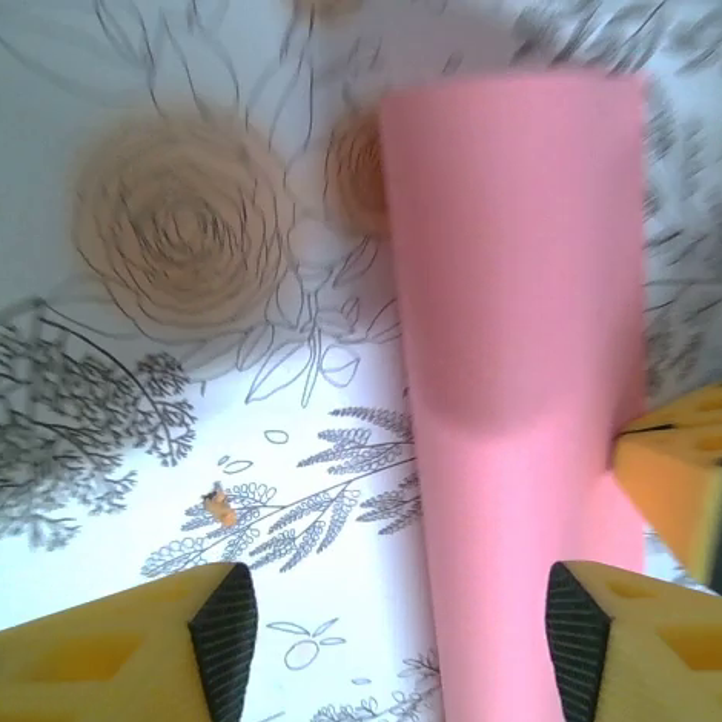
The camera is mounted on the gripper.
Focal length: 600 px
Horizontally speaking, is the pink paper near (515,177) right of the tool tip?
yes
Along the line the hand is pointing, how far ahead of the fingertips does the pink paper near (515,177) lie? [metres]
0.060 m
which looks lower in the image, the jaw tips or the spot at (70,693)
the spot at (70,693)
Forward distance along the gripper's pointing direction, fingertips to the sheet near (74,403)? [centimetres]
2.7 cm
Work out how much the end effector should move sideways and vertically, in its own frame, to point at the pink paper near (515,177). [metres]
0.024 m to the right, then 0.054 m up
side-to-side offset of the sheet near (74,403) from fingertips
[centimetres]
6.0 cm to the left
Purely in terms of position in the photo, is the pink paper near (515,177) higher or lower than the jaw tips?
higher
